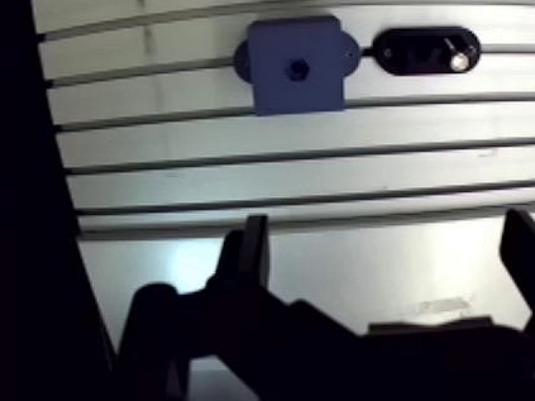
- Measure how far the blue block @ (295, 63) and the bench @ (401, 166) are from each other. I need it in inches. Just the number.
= 7
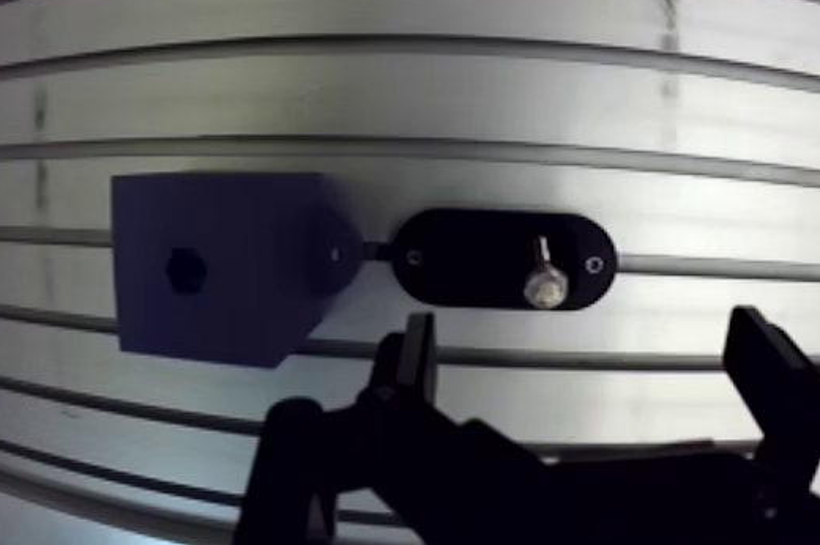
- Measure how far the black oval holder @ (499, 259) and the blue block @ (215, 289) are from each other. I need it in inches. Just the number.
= 5
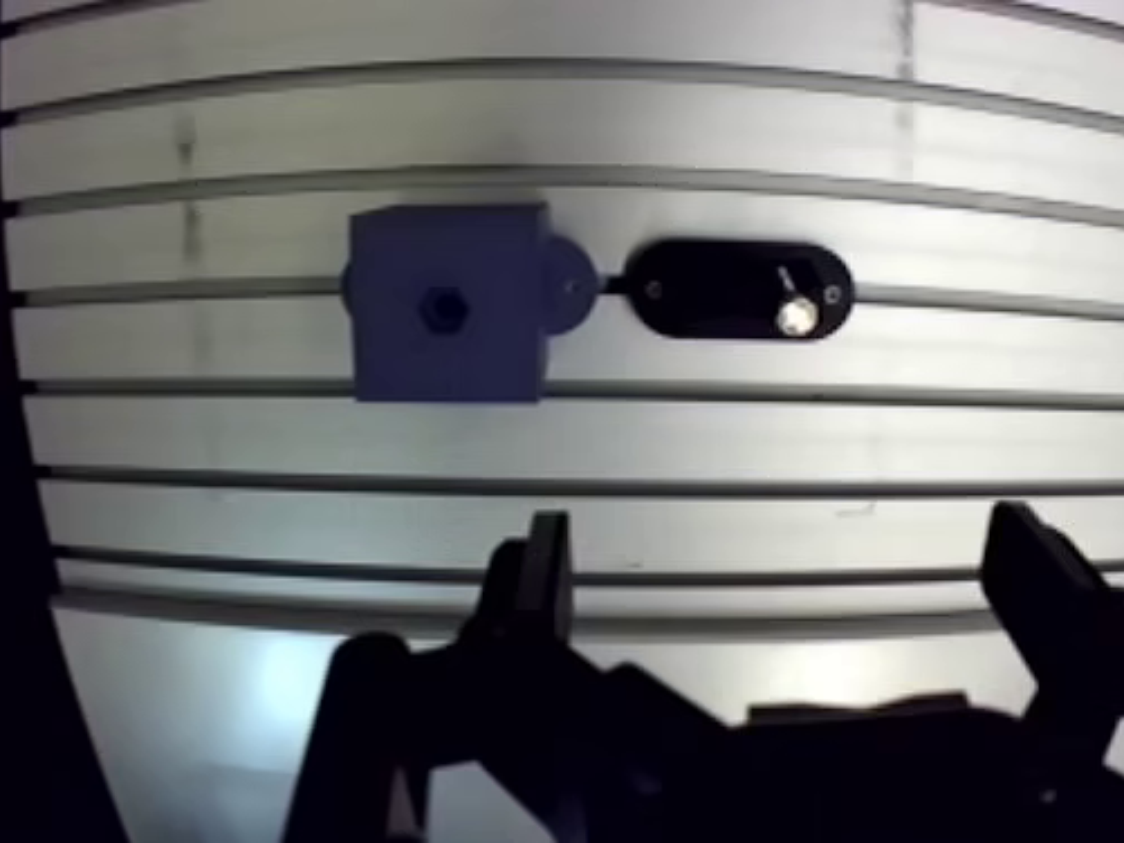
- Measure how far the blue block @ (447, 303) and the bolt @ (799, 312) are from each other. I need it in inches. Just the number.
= 6
